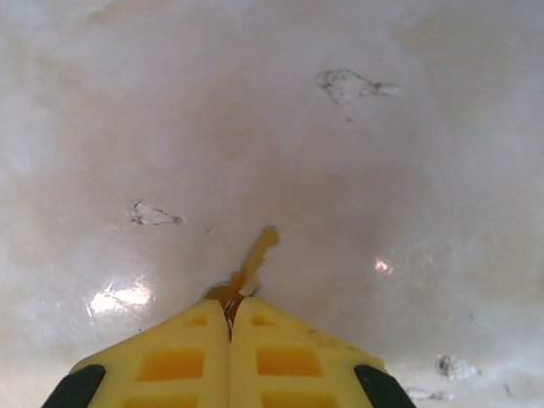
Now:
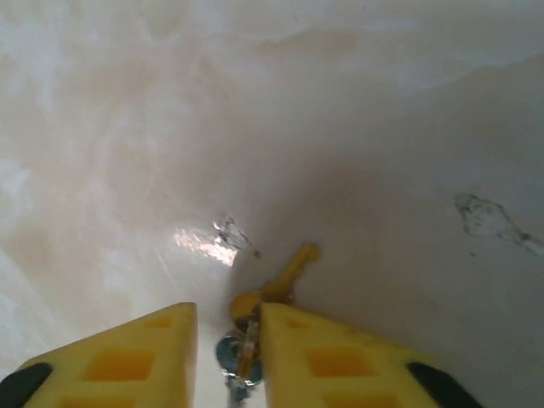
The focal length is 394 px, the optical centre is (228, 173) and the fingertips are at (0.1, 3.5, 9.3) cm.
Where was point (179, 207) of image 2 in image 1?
[81, 217]
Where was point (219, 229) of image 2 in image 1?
[131, 216]
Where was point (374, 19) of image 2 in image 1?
out of view
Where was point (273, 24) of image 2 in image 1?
out of view
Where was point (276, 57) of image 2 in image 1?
[111, 25]
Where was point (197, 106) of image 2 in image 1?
[53, 104]
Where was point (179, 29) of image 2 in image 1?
out of view
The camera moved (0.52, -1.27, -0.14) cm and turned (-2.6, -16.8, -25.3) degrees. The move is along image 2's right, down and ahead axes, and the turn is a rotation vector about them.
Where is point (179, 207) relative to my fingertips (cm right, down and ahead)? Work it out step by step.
Match in image 1: (81, 217)
Lens distortion: small
Without the rotation = (81, 217) rotated by (2.6, 16.8, 25.3) degrees = (199, 159)
Shift in y = 159 − 207 = -48 px
Pixels from centre = 159 − 173 = -14 px
Depth = (focal length × move down − pixels from centre × move ahead) ÷ shift = (394 × (-1.27) − (-14) × (-0.14)) ÷ (-48) = (-500.38 − 1.96) ÷ (-48) = -502.34 ÷ (-48) = 10.5 cm
Right of the camera = (x − centre x) × depth ÷ focal length = (179 − 228) × 10.5 ÷ 394 = -1.3 cm
Down from the camera = (y − centre y) × depth ÷ focal length = (207 − 173) × 10.5 ÷ 394 = 0.9 cm
From the fingertips = (right, down, depth) − fingertips = (-1.3, 0.9, 10.5) − (0.1, 3.5, 9.3) = (-1.4, -2.6, 1.2) cm
Would the fingertips close on that exact spot? no
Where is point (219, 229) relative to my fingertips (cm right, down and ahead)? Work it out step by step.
Match in image 1: (131, 216)
Lens distortion: small
Without the rotation = (131, 216) rotated by (2.6, 16.8, 25.3) degrees = (240, 178)
Shift in y = 178 − 229 = -51 px
Pixels from centre = 178 − 173 = 5 px
Depth = (focal length × move down − pixels from centre × move ahead) ÷ shift = (394 × (-1.27) − 5 × (-0.14)) ÷ (-51) = (-500.38 − (-0.7)) ÷ (-51) = -499.68 ÷ (-51) = 9.8 cm
Right of the camera = (x − centre x) × depth ÷ focal length = (219 − 228) × 9.8 ÷ 394 = -0.2 cm
Down from the camera = (y − centre y) × depth ÷ focal length = (229 − 173) × 9.8 ÷ 394 = 1.4 cm
From the fingertips = (right, down, depth) − fingertips = (-0.2, 1.4, 9.8) − (0.1, 3.5, 9.3) = (-0.3, -2.1, 0.5) cm
Would the fingertips close on that exact spot? maybe
